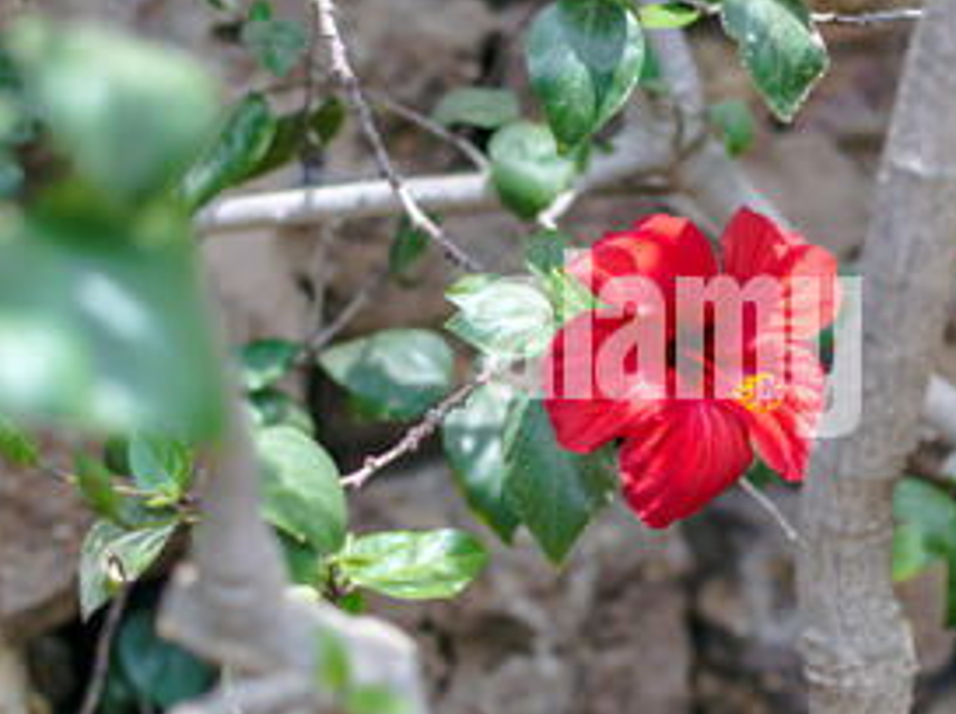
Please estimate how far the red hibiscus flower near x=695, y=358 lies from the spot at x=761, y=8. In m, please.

0.131 metres

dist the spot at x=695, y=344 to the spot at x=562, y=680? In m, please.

0.392 metres

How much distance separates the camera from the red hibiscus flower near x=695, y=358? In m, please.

0.833 metres

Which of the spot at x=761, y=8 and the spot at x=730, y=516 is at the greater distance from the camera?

the spot at x=730, y=516

